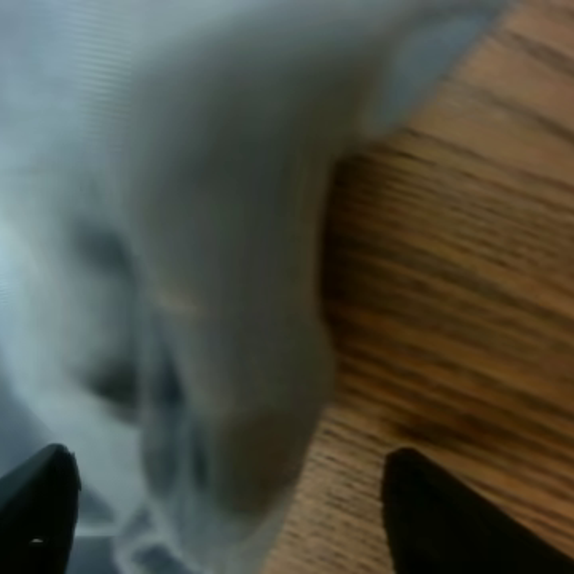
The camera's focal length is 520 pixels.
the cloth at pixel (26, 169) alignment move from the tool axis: 4.0 cm left; 4.9 cm up
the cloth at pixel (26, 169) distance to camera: 10.3 cm
